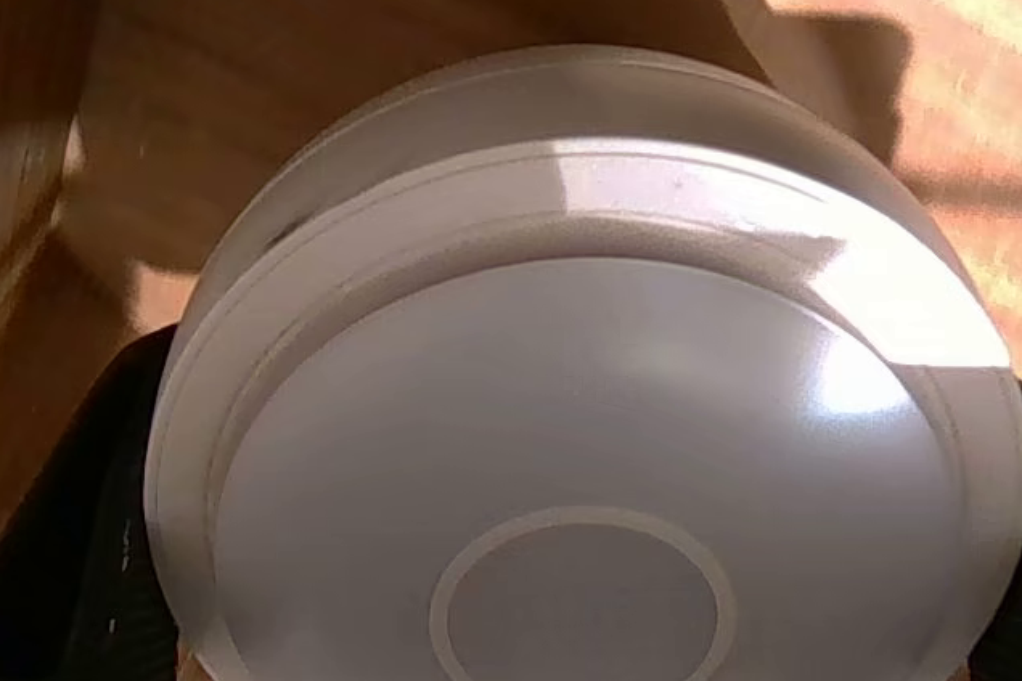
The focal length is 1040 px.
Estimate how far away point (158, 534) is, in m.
0.087
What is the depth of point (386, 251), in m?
0.074
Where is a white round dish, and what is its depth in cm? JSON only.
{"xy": [592, 455], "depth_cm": 7.7}
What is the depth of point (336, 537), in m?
0.083
